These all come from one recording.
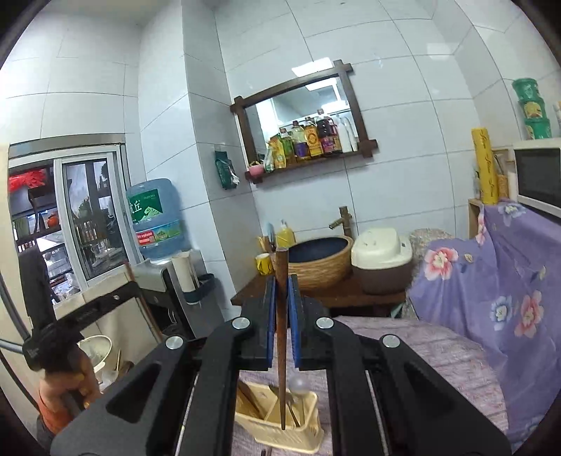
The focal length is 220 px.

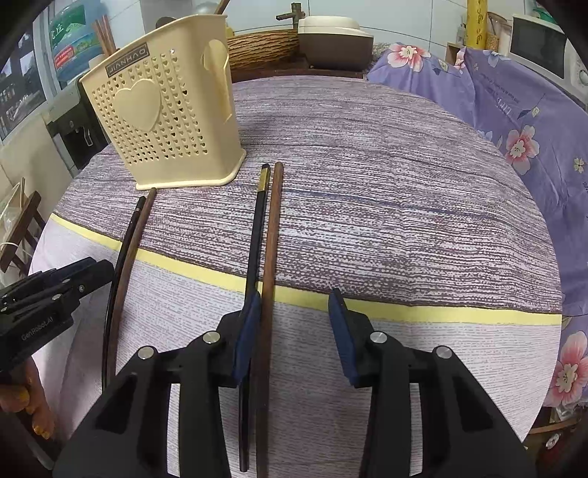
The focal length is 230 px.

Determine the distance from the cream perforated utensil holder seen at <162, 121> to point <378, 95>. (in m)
approximately 0.379 m
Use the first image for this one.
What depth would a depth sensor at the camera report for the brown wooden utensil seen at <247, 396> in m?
approximately 0.289 m
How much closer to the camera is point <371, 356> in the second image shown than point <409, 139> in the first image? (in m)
0.853 m
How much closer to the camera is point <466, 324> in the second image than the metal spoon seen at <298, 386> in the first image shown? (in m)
0.158 m
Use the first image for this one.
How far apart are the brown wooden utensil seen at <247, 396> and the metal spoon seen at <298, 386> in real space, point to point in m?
approximately 0.107 m
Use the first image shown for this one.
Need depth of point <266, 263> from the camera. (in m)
approximately 1.231 m
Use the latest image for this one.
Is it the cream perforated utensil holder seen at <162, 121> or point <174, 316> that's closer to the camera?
point <174, 316>
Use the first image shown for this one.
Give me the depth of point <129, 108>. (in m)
approximately 1.006 m
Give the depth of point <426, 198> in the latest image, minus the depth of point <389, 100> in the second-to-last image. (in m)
-0.731 m
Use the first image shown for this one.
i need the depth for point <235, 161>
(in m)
approximately 1.230 m
